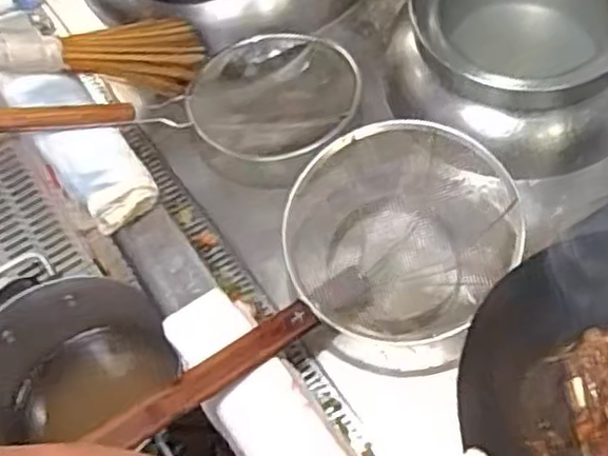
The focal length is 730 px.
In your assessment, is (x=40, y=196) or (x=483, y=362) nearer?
(x=483, y=362)

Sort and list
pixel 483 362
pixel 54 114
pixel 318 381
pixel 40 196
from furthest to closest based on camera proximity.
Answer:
pixel 40 196, pixel 54 114, pixel 318 381, pixel 483 362

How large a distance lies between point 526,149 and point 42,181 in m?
1.398

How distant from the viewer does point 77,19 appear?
1354 mm

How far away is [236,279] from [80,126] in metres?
0.286

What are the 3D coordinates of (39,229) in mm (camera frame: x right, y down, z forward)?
(-680, 9, 1942)

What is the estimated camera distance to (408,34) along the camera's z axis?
1.146 meters

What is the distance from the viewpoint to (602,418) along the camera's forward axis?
734 millimetres

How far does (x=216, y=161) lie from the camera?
1.083 meters

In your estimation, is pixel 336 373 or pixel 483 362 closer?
pixel 483 362

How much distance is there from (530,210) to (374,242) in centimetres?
22.6

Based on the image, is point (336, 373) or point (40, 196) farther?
point (40, 196)

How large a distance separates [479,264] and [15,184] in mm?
1453

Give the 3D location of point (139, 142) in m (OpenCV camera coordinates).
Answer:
(-0.241, -0.123, 1.113)

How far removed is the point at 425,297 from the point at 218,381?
290mm

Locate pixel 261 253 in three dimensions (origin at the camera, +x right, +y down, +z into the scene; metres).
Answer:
(-0.056, 0.037, 1.008)

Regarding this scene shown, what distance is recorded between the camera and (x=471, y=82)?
97.8 centimetres

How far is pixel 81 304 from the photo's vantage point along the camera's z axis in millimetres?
1124

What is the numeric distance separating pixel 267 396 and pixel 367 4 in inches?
26.38

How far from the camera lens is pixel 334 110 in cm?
102.3

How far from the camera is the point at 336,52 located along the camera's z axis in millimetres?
1096

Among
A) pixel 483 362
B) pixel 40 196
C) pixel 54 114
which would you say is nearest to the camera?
pixel 483 362

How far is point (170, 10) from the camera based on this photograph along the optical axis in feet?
3.756
